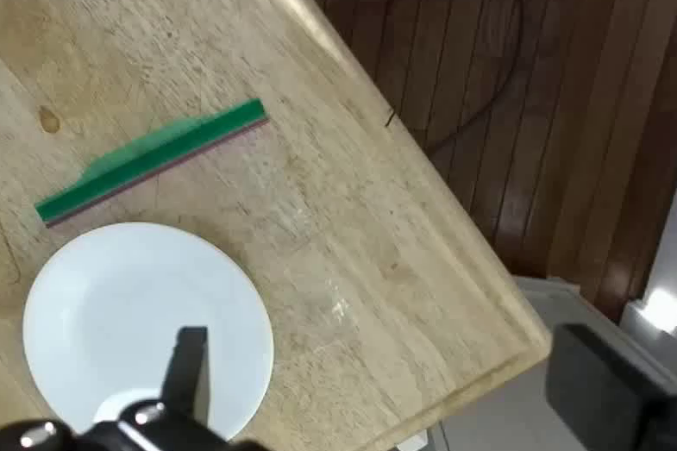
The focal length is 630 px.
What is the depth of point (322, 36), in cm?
37.6
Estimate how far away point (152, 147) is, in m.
0.41
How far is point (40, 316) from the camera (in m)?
0.43
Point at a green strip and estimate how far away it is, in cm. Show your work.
Pixel: (158, 148)
Endpoints: (36, 210), (259, 100)
Apparent span = √((259 − 36)² + (210 − 100)²) = 249 px
True span ≈ 16.7 cm
Distance = focal length × true span ÷ apparent span = 630 × 16.7 ÷ 249 = 42.3 cm
